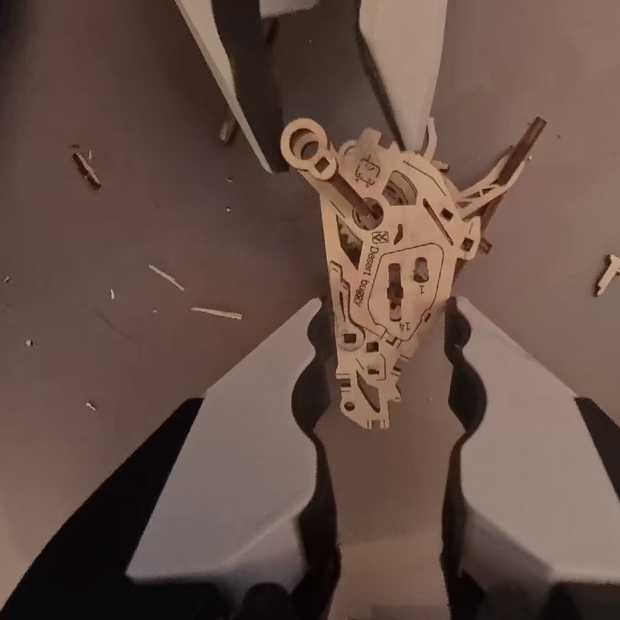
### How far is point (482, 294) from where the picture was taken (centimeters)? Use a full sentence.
Along the camera's viewing axis, point (482, 294) is 19.0 cm out.

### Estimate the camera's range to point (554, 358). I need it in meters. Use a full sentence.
The depth of point (554, 358) is 0.179 m.

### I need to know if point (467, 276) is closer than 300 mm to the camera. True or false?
True.

